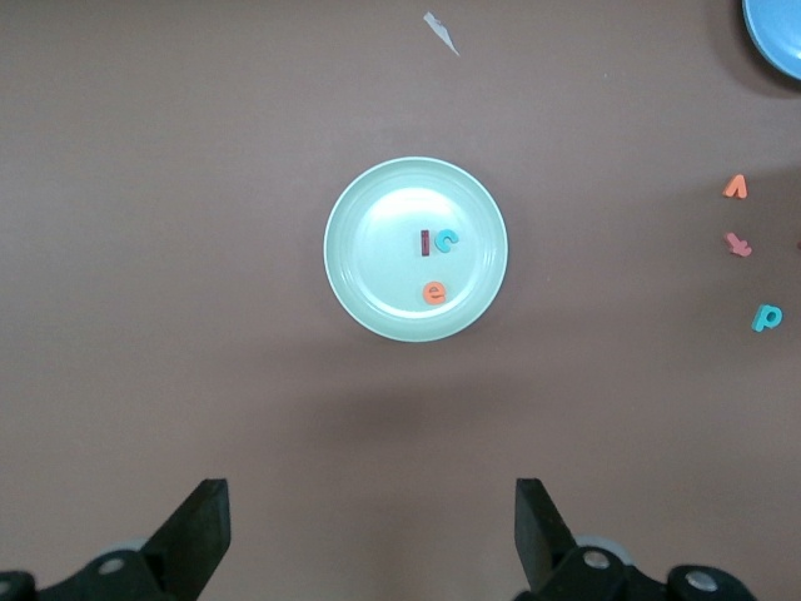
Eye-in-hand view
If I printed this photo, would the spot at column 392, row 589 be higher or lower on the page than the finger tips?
lower
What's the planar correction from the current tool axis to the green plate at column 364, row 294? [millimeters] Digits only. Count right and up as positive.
(-34, 41)
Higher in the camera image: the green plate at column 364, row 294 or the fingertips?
the green plate at column 364, row 294
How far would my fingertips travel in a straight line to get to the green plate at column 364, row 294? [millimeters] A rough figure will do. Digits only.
384
